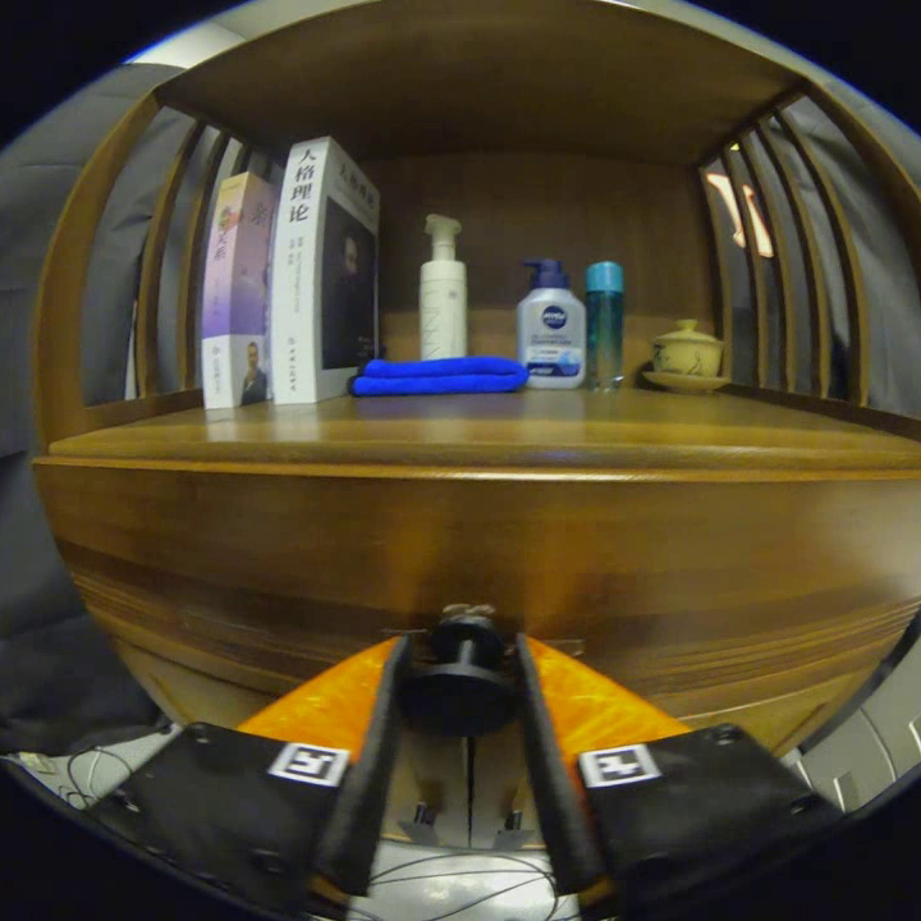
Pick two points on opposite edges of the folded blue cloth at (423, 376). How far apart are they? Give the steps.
Actual size ~ 13.7 cm
Edge pixels: (352, 379), (528, 373)
Size in pixels = sqrt((528 - 352)**2 + (379 - 373)**2) = 176 px
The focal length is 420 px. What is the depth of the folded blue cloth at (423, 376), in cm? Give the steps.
Distance = focal length * actual size / size in pixels = 420 * 13.7 / 176 = 32.7 cm
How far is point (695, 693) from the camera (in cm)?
14.8
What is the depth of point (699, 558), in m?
0.130
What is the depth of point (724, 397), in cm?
35.0
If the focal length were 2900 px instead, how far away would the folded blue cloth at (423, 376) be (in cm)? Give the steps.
Distance = focal length * actual size / size in pixels = 2900 * 13.7 / 176 = 225.7 cm
